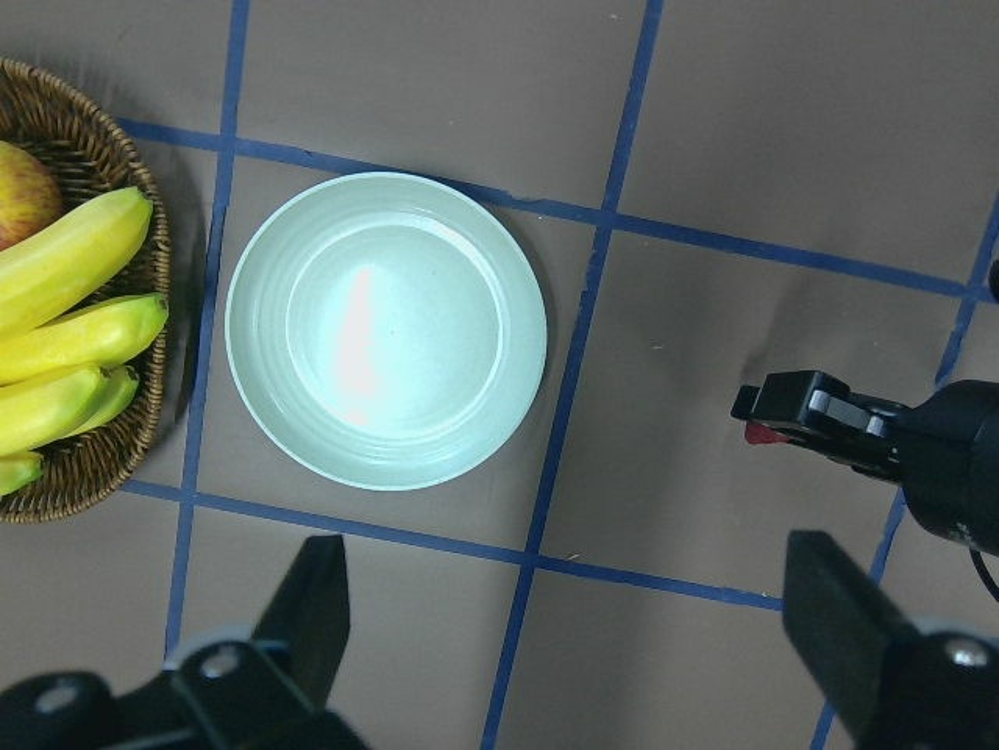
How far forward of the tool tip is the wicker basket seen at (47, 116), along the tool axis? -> The wicker basket is 295mm ahead.
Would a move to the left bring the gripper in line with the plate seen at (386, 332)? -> yep
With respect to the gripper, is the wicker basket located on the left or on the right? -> Left!
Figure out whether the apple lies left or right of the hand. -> Easy: left.
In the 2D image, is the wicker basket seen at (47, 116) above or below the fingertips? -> In the 2D image, the wicker basket seen at (47, 116) is above the fingertips.
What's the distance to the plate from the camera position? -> The camera is 463mm from the plate.
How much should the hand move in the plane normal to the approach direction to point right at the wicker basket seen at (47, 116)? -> You'd move 292mm left and 130mm up.
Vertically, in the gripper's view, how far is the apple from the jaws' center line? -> 88mm up in the wrist view.
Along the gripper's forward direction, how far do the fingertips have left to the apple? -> About 256mm.
